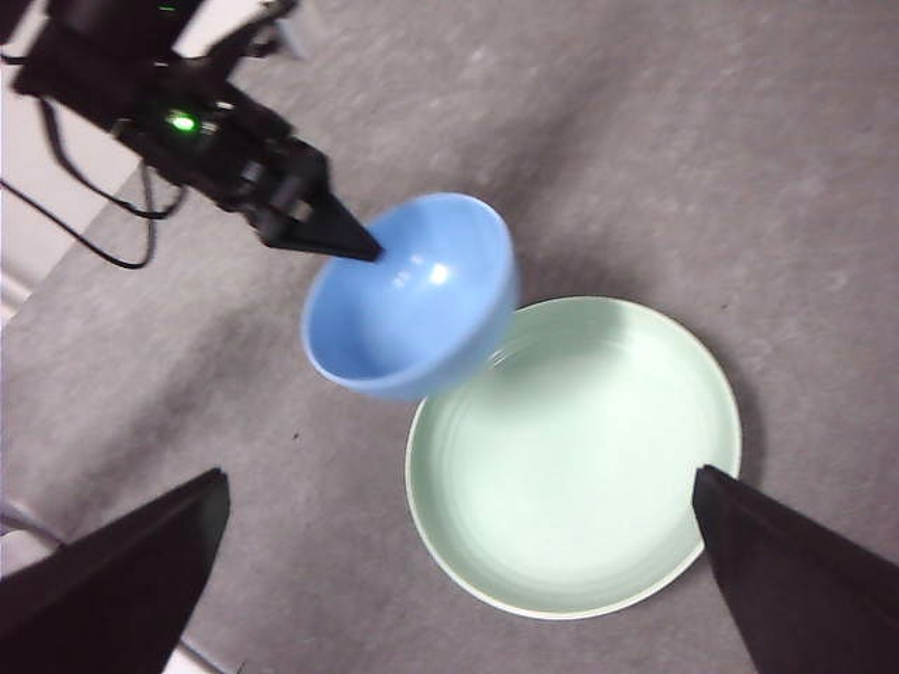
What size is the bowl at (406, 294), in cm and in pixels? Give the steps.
True span ~ 13.3 cm
Opposite edges: (331, 379), (503, 223)
Span in pixels = sqrt((503 - 331)**2 + (379 - 223)**2) = 232 px
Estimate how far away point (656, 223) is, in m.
0.455
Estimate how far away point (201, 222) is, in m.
0.682
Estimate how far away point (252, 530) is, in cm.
44.9
